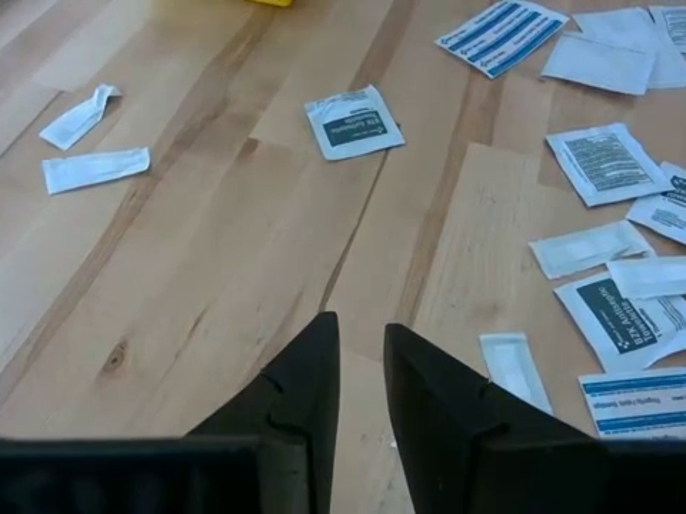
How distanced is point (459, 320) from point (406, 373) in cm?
14.8

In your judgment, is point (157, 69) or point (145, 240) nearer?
point (145, 240)

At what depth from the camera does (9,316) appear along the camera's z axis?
22.2 centimetres

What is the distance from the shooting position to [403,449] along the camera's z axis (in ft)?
0.293

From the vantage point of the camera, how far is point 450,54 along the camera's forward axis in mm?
334

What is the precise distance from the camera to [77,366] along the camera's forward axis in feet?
0.688

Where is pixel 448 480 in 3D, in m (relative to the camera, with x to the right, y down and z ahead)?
(0.015, 0.033, 0.069)

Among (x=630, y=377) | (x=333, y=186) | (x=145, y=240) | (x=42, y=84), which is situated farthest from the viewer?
(x=42, y=84)

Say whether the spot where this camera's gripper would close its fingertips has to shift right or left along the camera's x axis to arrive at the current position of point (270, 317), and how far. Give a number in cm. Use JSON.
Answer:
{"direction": "left", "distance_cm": 3.9}

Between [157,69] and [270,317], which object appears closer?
[270,317]

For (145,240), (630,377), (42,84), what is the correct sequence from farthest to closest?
(42,84) → (145,240) → (630,377)

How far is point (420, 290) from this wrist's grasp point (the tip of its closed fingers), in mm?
130

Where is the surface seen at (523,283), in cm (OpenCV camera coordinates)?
(9.1, 1.3, 23.9)

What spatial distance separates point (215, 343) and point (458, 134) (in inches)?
7.57

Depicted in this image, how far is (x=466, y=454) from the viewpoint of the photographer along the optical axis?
0.062 metres

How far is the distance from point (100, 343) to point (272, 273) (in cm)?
9.0

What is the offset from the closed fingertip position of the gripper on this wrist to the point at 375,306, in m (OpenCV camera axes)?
(0.012, 0.004, 0.120)

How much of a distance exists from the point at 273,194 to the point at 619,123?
0.728 ft

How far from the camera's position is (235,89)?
312 millimetres

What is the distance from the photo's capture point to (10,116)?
0.970 feet

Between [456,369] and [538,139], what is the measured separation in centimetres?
25.1

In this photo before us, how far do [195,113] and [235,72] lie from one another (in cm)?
4.8

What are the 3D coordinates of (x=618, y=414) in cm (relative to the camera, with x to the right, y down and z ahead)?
(11.9, 6.8, 20.5)

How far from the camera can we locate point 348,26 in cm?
35.0

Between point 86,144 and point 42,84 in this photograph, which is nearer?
point 86,144

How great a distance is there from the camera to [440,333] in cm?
22.4

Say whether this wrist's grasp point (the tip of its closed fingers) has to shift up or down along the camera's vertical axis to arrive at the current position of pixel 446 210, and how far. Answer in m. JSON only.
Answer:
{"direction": "up", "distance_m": 0.046}
